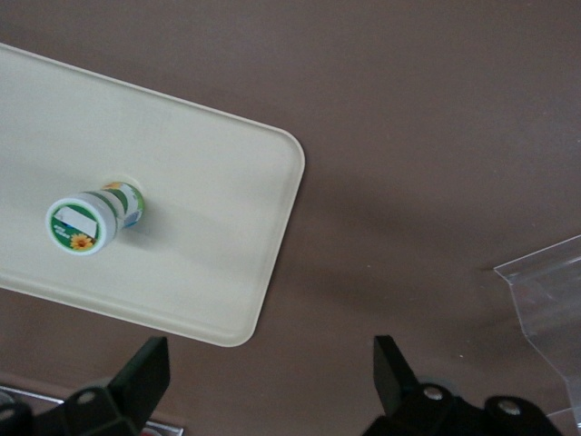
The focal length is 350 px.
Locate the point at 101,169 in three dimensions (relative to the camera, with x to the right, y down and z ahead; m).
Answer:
(-0.211, -0.054, 0.379)

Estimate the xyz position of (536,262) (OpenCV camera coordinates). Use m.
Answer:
(0.279, 0.051, 0.400)

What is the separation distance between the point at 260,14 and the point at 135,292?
1.108ft

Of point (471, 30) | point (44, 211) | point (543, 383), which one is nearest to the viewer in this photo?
point (471, 30)

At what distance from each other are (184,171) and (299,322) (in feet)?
0.734

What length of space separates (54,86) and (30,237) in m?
0.176

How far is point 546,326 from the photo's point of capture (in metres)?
0.423

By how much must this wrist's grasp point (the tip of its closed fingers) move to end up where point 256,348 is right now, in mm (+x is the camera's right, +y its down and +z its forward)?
(-39, 111, 287)

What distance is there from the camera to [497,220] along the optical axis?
387mm

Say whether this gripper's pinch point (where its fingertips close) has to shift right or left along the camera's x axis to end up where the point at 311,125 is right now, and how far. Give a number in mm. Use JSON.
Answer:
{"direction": "right", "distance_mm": 27}

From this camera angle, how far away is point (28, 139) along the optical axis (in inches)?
14.61

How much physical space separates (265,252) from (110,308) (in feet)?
0.682

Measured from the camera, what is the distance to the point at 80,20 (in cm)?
33.9

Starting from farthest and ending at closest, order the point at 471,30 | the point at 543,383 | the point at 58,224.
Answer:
the point at 543,383
the point at 471,30
the point at 58,224

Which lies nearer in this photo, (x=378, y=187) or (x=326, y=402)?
(x=378, y=187)

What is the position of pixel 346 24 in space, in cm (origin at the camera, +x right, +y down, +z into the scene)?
(5.0, -18.7, 33.5)

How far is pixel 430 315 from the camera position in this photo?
0.424m

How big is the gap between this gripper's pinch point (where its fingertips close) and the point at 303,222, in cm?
24.4

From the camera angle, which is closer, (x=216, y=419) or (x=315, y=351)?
(x=315, y=351)

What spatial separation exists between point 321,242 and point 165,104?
8.75 inches

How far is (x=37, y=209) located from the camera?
39.4 centimetres

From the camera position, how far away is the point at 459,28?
333 mm

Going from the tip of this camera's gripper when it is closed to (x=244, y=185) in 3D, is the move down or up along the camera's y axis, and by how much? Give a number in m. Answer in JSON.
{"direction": "up", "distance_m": 0.089}

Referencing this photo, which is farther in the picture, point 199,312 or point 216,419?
point 216,419

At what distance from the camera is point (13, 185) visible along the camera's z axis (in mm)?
386

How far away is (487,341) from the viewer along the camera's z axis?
43.2 centimetres

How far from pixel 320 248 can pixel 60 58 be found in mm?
334
